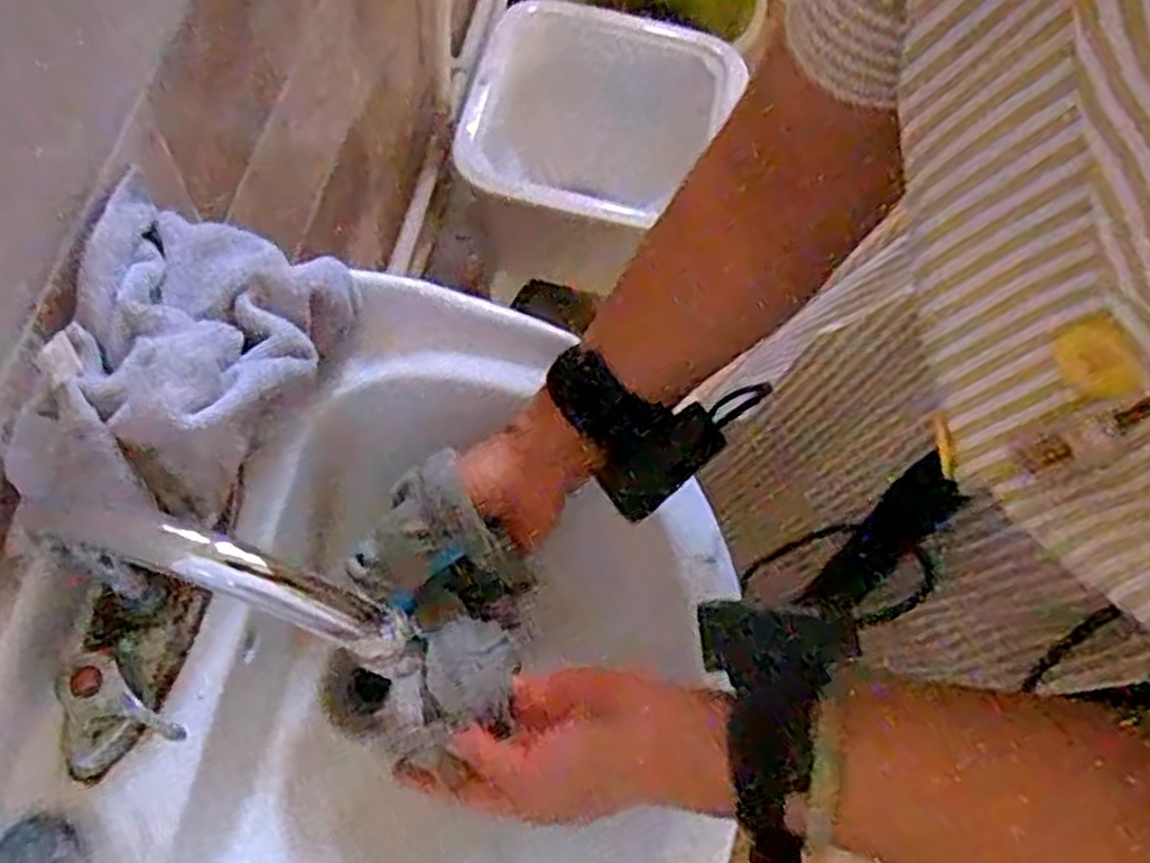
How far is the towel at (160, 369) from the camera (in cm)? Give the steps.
Opposite edges: (139, 177), (8, 479)
Real size ≈ 17.3 cm
Apparent size = √((139 - 8)² + (479 - 177)²) = 329 px
Focal length ≈ 860 px
Depth = focal length · real size / apparent size = 860 · 17.3 / 329 = 45.2 cm
